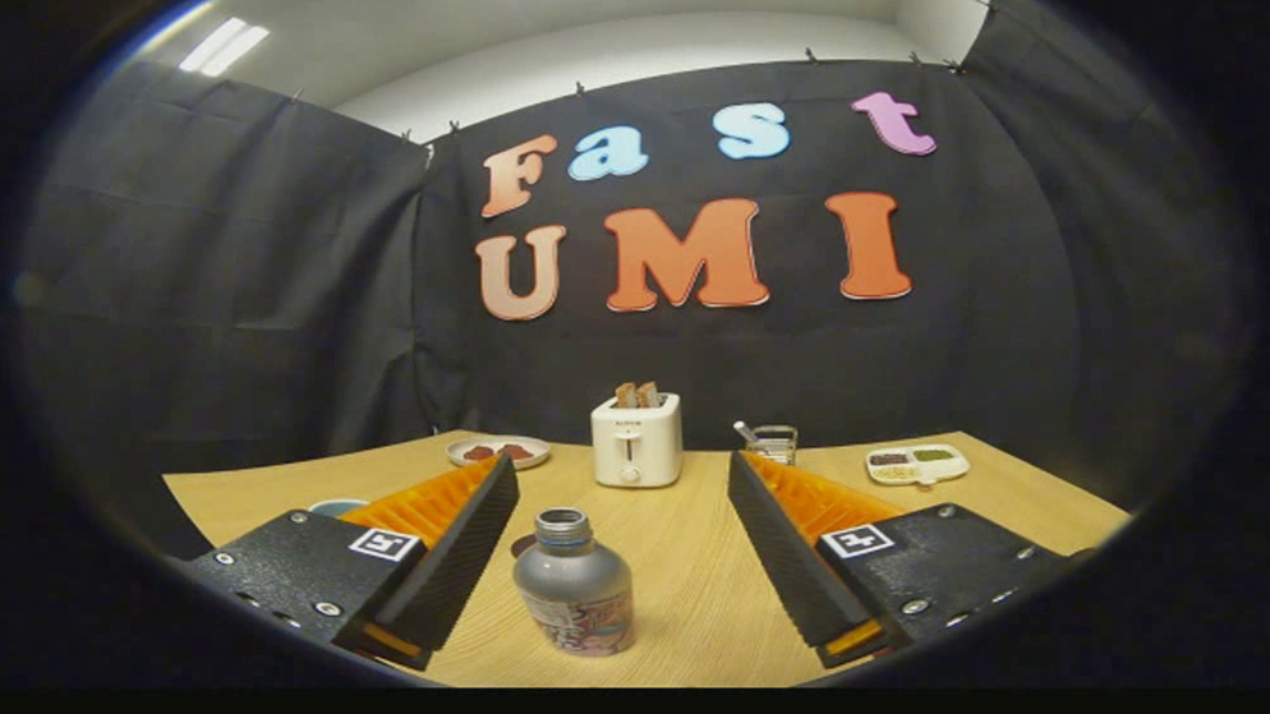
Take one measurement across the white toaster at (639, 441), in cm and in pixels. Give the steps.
Real size ≈ 13.8 cm
Edges: (593, 445), (681, 438)
Size in the image = √((681 − 593)² + (445 − 438)²) = 88 px
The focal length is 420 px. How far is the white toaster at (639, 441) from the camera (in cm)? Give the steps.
Distance from the camera = focal length × real size / size in the image = 420 × 13.8 / 88 = 65.9 cm
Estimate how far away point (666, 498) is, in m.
0.578
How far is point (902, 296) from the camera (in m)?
0.745
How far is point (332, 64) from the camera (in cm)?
154.3
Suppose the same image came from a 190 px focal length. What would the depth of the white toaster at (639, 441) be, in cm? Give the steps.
Distance from the camera = focal length × real size / size in the image = 190 × 13.8 / 88 = 29.8 cm
